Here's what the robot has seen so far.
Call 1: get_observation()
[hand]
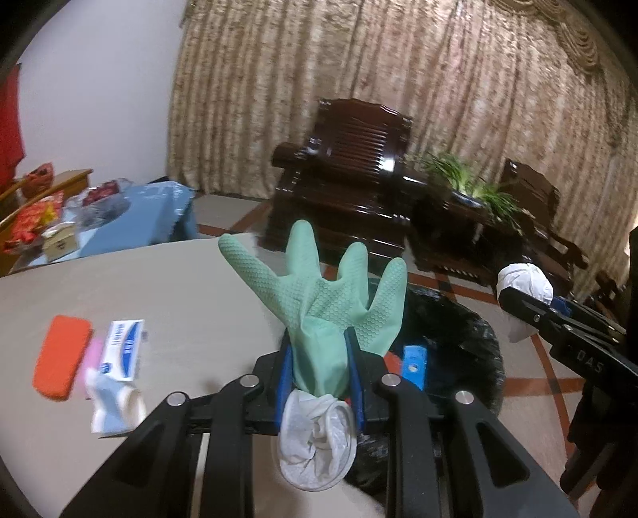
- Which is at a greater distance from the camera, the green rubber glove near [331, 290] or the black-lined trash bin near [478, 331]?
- The black-lined trash bin.
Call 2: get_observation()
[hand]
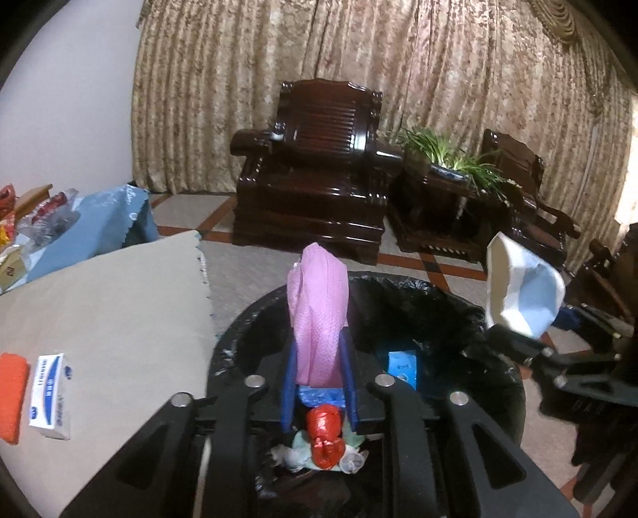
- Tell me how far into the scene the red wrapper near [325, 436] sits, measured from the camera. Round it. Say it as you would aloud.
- Twenty-four centimetres.
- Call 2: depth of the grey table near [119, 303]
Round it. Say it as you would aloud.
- Twenty-seven centimetres.
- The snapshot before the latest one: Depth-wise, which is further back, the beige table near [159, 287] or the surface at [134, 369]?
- The beige table near [159, 287].
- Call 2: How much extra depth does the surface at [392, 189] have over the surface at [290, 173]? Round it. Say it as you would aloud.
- Thirty-seven centimetres.
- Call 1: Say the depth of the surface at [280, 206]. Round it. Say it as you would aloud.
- One hundred thirty centimetres.
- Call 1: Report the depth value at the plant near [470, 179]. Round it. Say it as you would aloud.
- One hundred thirty-seven centimetres.
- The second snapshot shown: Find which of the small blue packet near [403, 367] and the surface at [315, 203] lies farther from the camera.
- The surface at [315, 203].
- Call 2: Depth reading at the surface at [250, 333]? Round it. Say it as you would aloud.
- Twenty-four centimetres.
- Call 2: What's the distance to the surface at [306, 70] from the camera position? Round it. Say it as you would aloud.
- One hundred thirty-two centimetres.
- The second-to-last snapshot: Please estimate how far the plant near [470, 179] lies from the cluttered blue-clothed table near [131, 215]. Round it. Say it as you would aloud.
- One hundred eighty-eight centimetres.
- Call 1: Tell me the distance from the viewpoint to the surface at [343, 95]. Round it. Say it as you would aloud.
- One hundred fifty-two centimetres.
